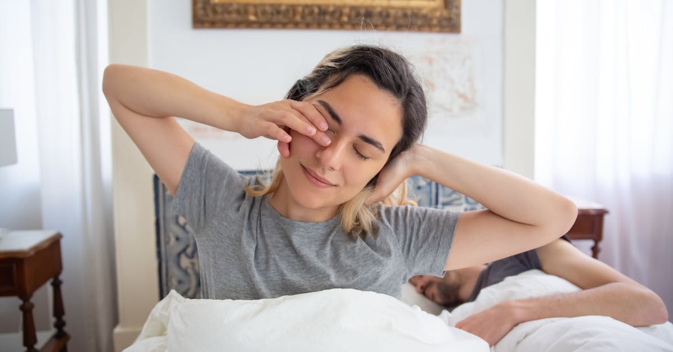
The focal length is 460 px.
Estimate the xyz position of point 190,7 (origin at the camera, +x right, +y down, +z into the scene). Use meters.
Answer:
(-0.56, -0.65, 1.79)

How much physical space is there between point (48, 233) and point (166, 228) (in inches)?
20.2

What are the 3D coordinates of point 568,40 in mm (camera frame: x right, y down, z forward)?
(1236, -721, 2475)

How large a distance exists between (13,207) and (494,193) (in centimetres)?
217

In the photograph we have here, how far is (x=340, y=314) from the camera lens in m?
0.87

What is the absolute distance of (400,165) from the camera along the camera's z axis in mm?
1105

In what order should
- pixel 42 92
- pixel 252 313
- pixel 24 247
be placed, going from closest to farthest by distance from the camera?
pixel 252 313
pixel 24 247
pixel 42 92

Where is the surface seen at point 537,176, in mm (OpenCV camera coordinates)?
(1113, 0, 2568)

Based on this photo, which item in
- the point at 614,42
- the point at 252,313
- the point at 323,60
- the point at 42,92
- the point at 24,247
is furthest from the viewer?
the point at 614,42

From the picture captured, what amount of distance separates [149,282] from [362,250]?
3.92ft

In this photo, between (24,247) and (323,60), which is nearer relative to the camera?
(323,60)

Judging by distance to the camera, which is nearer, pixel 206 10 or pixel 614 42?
pixel 206 10

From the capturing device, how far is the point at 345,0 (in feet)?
6.05

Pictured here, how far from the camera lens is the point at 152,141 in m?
1.06

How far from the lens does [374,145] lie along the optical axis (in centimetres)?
94

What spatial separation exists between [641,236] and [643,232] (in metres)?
0.02

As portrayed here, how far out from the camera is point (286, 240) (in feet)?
3.46

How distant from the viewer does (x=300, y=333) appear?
84 cm

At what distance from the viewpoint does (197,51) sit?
5.92 feet

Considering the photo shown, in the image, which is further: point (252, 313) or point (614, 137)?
point (614, 137)

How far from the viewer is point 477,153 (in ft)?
6.48

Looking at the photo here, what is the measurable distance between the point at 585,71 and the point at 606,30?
234mm

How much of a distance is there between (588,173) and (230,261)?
2.24 m
